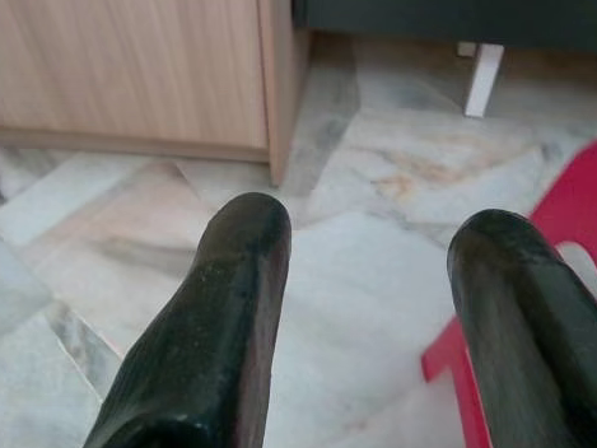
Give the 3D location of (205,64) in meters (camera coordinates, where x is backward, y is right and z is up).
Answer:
(-0.776, -0.138, 0.239)

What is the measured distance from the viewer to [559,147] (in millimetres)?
1043

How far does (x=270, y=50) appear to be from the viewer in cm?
74.6

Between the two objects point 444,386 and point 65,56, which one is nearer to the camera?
point 444,386

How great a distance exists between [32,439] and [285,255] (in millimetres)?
716

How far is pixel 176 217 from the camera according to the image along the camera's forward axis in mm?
914

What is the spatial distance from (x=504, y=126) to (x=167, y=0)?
2.424 ft

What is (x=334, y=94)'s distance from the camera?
1159 millimetres

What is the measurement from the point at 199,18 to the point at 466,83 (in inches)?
28.12

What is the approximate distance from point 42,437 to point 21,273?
0.902 ft

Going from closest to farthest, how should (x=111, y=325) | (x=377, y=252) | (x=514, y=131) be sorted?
1. (x=111, y=325)
2. (x=377, y=252)
3. (x=514, y=131)

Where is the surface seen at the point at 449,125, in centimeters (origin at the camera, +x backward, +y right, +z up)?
(-108.8, 32.6, 21.2)

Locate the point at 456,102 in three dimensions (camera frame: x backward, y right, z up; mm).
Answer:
(-1142, 358, 275)

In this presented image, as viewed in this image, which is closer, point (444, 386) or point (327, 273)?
point (444, 386)

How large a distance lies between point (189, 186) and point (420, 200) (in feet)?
1.40

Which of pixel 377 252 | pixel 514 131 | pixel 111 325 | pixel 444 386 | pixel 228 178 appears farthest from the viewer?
pixel 514 131

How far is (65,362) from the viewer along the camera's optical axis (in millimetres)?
744

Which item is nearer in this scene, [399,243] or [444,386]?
[444,386]

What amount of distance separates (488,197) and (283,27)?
48.1 centimetres

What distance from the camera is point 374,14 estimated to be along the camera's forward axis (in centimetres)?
85.9

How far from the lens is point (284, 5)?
799 mm

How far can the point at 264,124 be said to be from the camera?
33.48 inches

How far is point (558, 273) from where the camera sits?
7.4 centimetres
